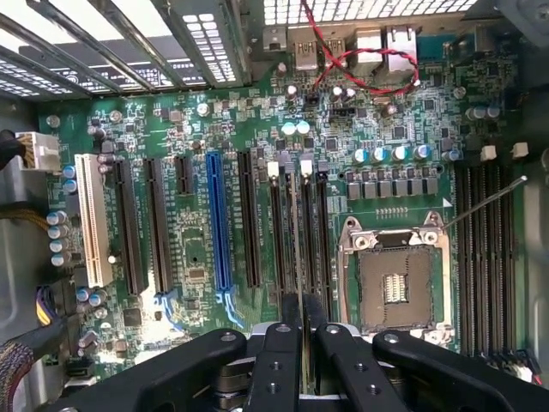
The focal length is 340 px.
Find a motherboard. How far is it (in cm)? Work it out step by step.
Position in the image: (214, 203)
Edges: (66, 222), (460, 192)
Apparent size = √((460 - 66)² + (222 - 192)²) = 395 px
Actual size ≈ 27.0 cm
Distance from the camera = focal length × actual size / apparent size = 340 × 27.0 / 395 = 23.2 cm
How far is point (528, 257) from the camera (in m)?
0.231
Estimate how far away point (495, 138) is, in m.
0.225
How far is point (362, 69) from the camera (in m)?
0.211
